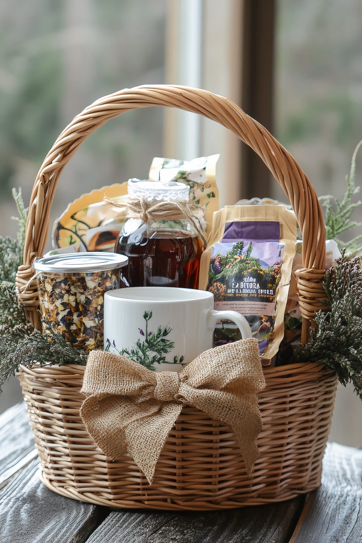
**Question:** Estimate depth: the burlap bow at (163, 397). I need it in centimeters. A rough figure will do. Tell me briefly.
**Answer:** The camera is 60 cm from the burlap bow at (163, 397).

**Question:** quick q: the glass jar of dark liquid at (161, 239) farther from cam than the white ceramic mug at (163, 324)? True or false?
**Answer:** true

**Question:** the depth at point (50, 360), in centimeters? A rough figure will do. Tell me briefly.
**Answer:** About 65 cm from the camera.

